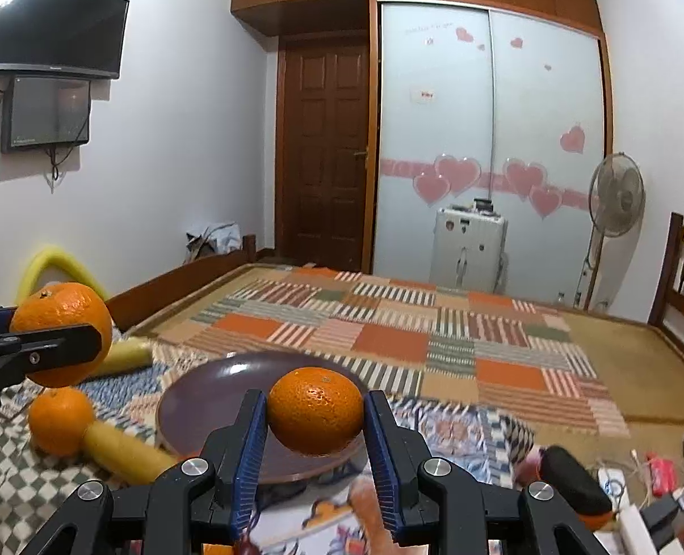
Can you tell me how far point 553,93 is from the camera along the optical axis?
167.4 cm

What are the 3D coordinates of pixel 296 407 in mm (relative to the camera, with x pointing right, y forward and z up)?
(-14, 106, -42)

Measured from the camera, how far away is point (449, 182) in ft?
6.660

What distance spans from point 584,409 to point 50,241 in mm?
1826

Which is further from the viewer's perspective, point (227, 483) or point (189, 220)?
point (189, 220)

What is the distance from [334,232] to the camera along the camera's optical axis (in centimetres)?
290.6

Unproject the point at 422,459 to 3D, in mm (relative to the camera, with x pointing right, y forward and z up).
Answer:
(21, 79, -46)

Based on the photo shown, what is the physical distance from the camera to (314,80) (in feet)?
8.572

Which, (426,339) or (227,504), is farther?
(426,339)

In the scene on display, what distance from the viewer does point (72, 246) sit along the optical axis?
117.1 centimetres

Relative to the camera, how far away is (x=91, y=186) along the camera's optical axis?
4.047 ft

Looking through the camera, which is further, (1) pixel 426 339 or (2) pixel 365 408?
(1) pixel 426 339

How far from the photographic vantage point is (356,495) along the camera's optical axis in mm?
214

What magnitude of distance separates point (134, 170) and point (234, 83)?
47.67 inches

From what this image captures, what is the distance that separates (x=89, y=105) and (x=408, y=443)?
1.628 metres

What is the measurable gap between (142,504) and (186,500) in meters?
0.012

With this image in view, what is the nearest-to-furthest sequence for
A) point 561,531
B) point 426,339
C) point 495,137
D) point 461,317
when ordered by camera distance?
point 561,531 < point 426,339 < point 461,317 < point 495,137

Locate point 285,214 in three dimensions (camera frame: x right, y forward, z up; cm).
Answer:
(-48.4, 299.5, 55.1)

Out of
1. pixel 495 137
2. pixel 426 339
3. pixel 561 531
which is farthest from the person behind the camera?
pixel 495 137

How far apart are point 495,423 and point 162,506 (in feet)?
1.083

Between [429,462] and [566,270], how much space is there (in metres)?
2.327

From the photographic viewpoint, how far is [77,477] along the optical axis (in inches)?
7.41

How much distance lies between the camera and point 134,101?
1382 millimetres
